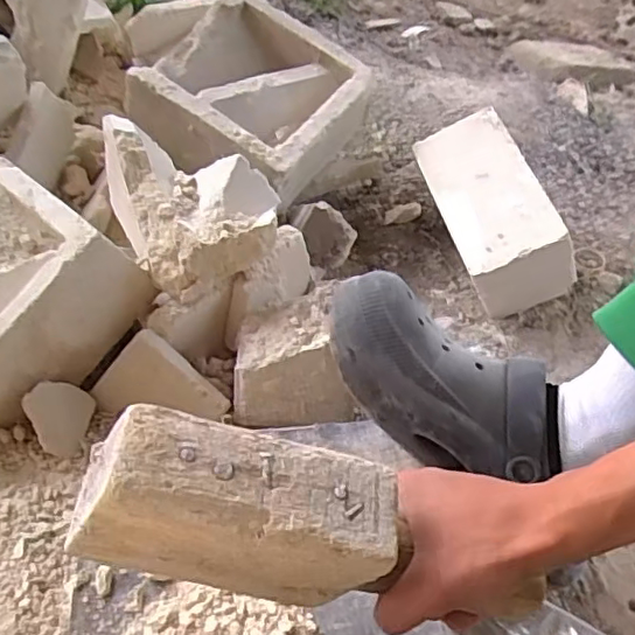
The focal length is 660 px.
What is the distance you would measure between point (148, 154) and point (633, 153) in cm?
69.5

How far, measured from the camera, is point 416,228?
30.67 inches

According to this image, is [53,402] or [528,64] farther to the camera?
[528,64]

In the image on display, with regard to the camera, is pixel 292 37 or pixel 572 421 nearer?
pixel 572 421

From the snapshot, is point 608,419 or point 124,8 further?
point 124,8

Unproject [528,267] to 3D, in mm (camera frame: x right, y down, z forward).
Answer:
(207, -49, 645)

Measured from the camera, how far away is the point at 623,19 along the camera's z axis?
5.620 ft

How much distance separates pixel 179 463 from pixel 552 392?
30.0 cm

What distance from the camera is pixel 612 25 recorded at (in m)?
1.695

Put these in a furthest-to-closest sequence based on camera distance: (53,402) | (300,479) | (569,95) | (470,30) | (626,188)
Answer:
(470,30), (569,95), (626,188), (53,402), (300,479)

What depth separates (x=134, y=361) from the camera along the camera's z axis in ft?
1.756

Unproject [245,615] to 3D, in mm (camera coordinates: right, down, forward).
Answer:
(-45, 187, 411)

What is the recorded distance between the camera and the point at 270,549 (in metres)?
0.298

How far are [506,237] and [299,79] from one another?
285 millimetres

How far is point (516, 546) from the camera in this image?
1.063 feet

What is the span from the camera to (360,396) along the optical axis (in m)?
0.462

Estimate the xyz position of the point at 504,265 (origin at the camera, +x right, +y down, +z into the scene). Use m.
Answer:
(0.182, -0.050, 0.636)

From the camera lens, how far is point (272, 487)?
0.972 ft

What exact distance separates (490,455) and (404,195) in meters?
0.436

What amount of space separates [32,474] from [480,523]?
354 millimetres

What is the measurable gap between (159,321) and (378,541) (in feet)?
1.046

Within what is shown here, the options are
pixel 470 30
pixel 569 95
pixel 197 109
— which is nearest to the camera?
pixel 197 109

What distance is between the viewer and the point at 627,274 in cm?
72.3
